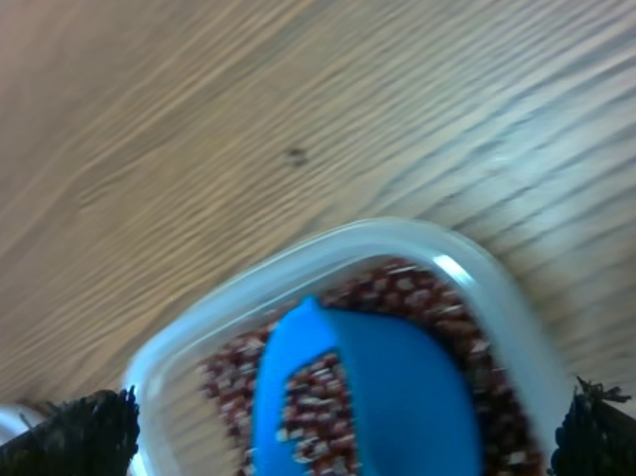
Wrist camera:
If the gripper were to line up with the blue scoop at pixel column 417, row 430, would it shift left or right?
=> right
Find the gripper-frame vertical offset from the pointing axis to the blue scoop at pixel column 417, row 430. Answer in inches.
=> 1.4 in down
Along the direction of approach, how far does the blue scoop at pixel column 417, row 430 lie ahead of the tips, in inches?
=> 1.2 in
